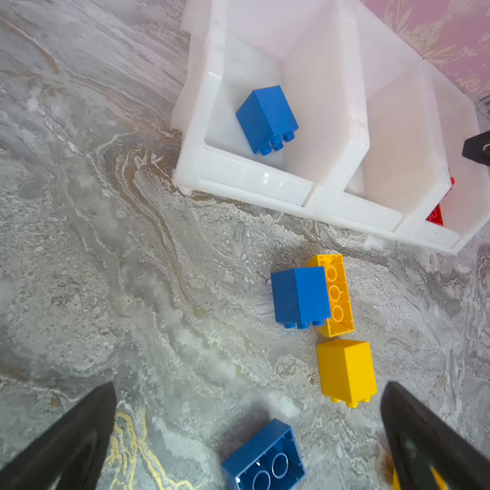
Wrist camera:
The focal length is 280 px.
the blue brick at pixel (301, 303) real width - 4 cm
